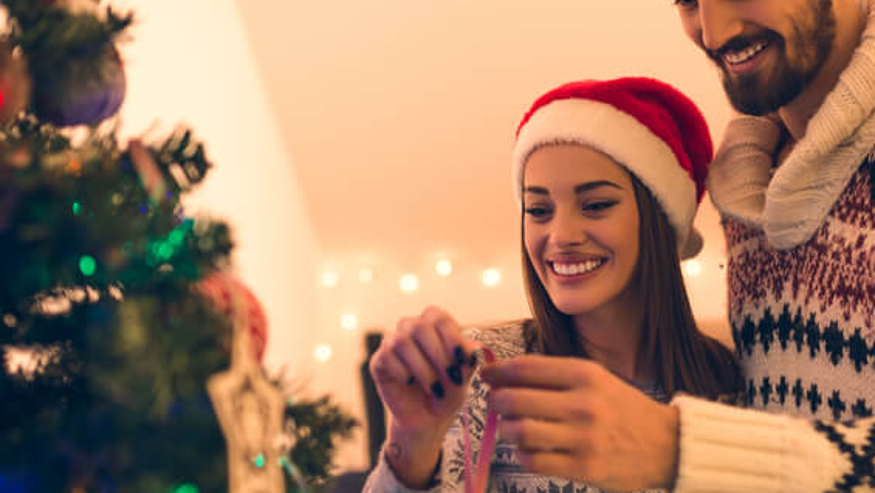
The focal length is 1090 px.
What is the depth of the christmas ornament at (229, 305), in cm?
59.2
